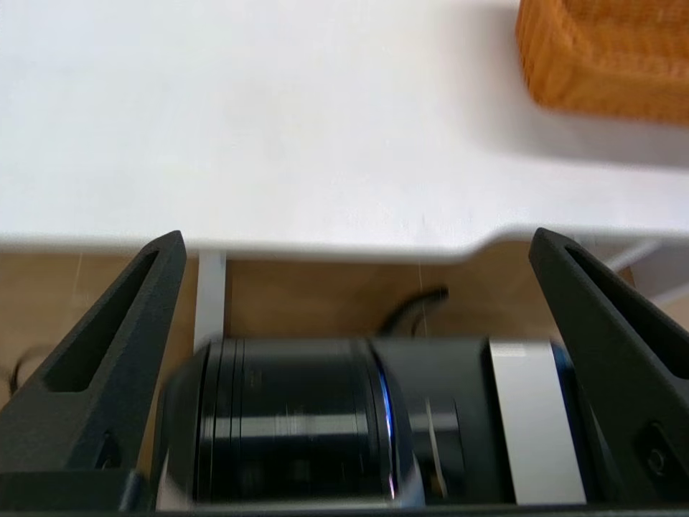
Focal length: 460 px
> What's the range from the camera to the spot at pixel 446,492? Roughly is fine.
31 cm
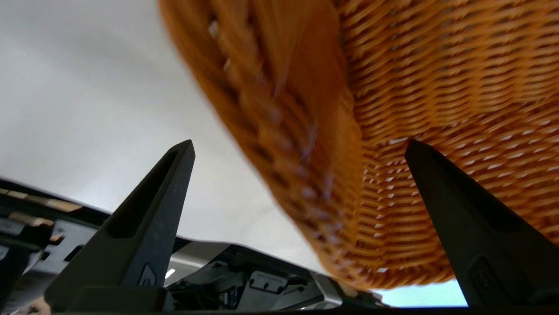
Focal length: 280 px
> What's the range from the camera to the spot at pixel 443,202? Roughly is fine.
10 cm
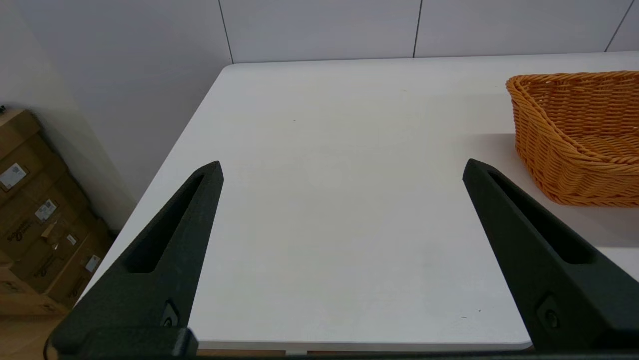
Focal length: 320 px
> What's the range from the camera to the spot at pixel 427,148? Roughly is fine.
46 cm
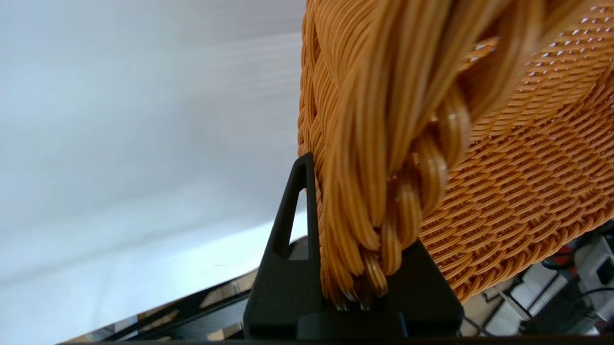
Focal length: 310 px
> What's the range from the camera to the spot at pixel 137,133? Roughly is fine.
18 cm
